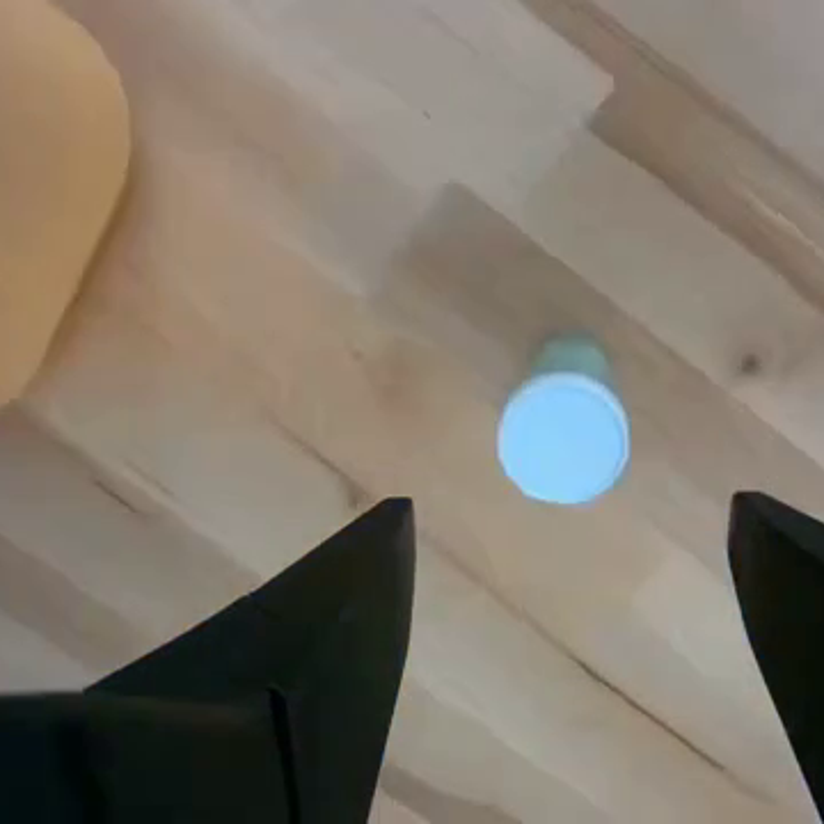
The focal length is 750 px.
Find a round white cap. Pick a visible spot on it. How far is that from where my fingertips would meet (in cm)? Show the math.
Where the fingertips would meet: at (591, 533), depth ≈ 10.9 cm
Round white cap: at (564, 420), depth ≈ 15.1 cm
Ahead = object depth - fingertip depth = 15.1 - 10.9 = 4.2 cm
Right of the fingertips ≈ -0.1 cm
Down from the fingertips ≈ -1.6 cm
Straight-line distance = √(ahead² + right² + down²) = √(4.2² + (-0.1)² + (-1.6)²) = 4.5 cm
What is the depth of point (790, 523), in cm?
9.7
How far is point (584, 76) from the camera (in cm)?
18.8
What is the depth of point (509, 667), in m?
0.238
